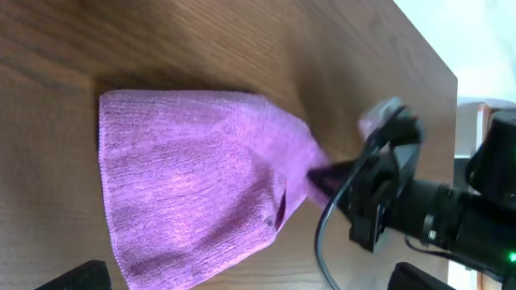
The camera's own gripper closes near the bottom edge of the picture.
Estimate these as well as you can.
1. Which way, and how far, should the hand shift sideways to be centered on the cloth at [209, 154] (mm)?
35 millimeters to the left
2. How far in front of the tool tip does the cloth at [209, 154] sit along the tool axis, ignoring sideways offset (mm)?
200 millimeters
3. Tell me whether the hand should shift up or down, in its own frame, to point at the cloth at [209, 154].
down
